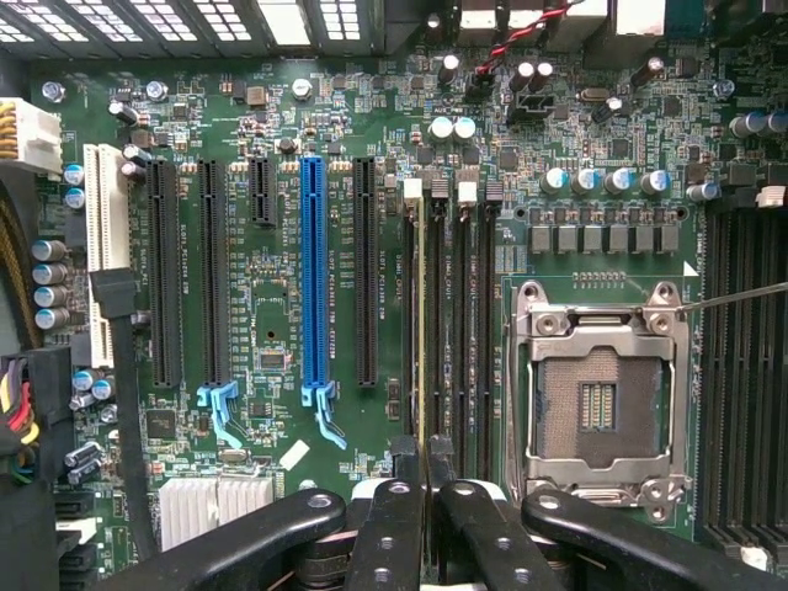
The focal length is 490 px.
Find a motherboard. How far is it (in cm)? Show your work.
Position in the image: (376, 249)
Edge pixels: (42, 319), (701, 291)
Apparent size = sqrt((701 - 42)^2 + (319 - 291)^2) = 660 px
Actual size ≈ 27.2 cm
Distance = focal length * actual size / apparent size = 490 * 27.2 / 660 = 20.2 cm
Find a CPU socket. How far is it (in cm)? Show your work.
Position in the image: (597, 378)
Edge pixels: (505, 402), (687, 402)
Apparent size = 687 - 505 = 182 px
Actual size ≈ 7.8 cm
Distance = focal length * actual size / apparent size = 490 * 7.8 / 182 = 21.0 cm
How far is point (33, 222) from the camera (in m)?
0.196
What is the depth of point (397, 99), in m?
0.197
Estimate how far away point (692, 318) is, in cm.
20.3
